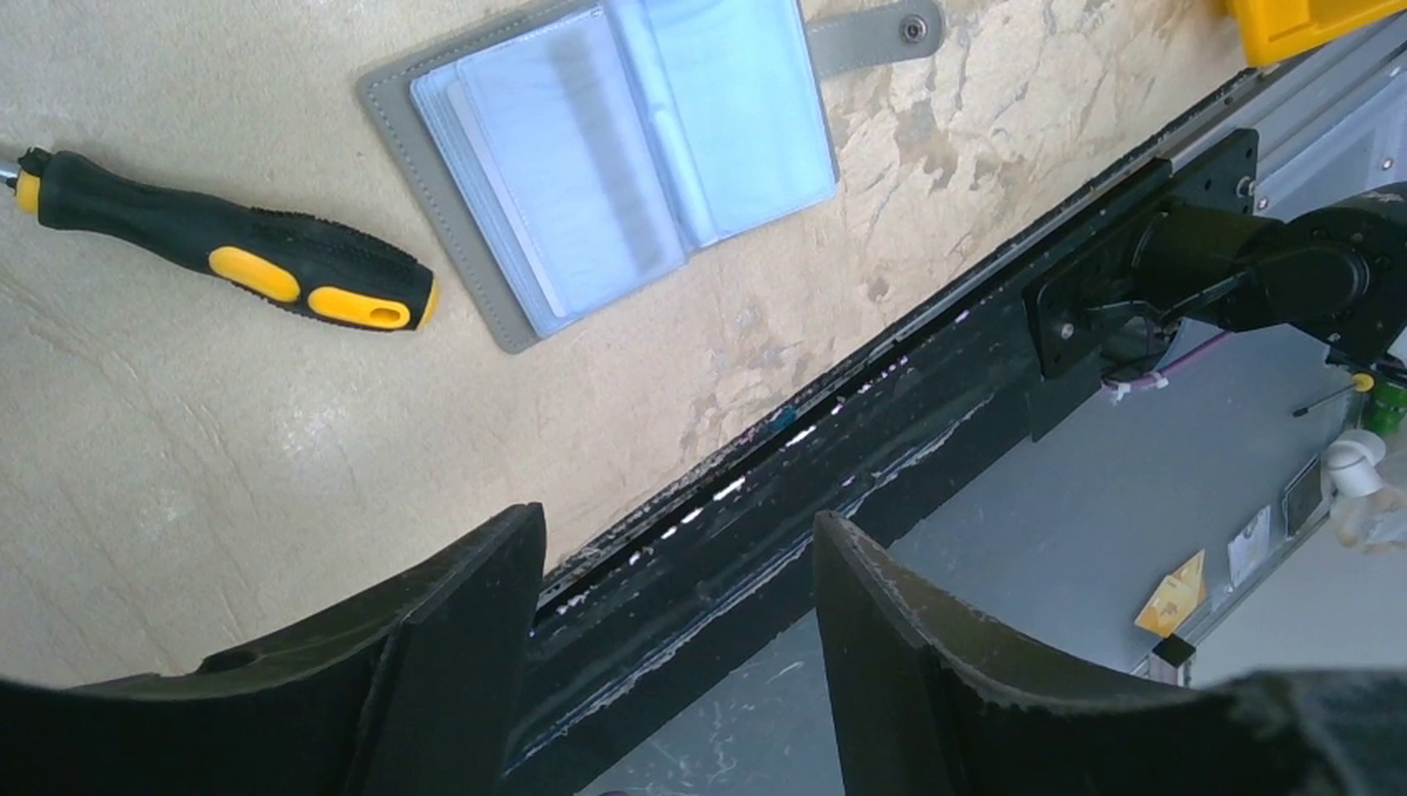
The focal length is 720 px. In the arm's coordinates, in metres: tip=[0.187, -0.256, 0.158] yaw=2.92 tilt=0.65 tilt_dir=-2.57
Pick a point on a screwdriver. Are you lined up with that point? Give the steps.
Screwdriver: at (226, 266)
Where the gripper would land if lowered vertically: (504, 334)
Offset right in the image ≈ -0.080 m
Offset up in the image ≈ 0.038 m
Image right, in the arm's axes = (cos(yaw), sin(yaw)) = (cos(2.92), sin(2.92)) = (-0.976, 0.220)
Image up, in the arm's axes = (-sin(yaw), cos(yaw)) = (-0.220, -0.976)
Move = offset right * image right + offset up * image up = -0.080 * (-0.976, 0.220) + 0.038 * (-0.220, -0.976) = (0.070, -0.055) m
New position = tip + move = (0.187, -0.256) + (0.070, -0.055) = (0.257, -0.311) m
Length of the move = sqrt(0.070^2 + (-0.055)^2) = 0.089 m
Lined up (within 0.02 m)? 0.089 >= 0.02, so no
